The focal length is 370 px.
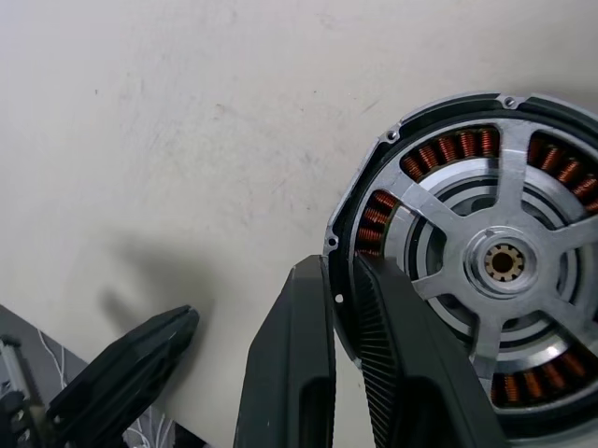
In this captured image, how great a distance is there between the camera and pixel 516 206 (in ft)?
0.288

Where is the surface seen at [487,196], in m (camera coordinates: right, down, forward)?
(0.049, -0.007, 0.094)

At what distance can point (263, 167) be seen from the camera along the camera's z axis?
0.610 ft

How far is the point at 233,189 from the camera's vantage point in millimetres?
194

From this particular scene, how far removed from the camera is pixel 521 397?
8.7 centimetres

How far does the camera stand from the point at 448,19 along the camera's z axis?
15.0 cm

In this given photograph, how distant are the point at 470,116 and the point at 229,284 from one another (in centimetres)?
13.3

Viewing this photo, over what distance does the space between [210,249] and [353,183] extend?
0.116 m

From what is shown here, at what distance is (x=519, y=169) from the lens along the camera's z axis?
8.7cm

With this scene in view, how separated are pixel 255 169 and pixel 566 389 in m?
0.149

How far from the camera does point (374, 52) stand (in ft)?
0.542

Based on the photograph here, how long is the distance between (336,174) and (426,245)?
75 millimetres

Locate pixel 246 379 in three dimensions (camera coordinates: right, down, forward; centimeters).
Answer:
(-0.8, 2.5, 6.0)

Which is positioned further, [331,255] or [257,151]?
[257,151]

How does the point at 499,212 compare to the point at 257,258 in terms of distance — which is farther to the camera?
the point at 257,258

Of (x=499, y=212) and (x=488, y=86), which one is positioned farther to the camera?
(x=488, y=86)

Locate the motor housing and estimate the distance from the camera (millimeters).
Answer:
(487, 270), 90 millimeters

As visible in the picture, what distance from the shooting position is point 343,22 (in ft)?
0.576
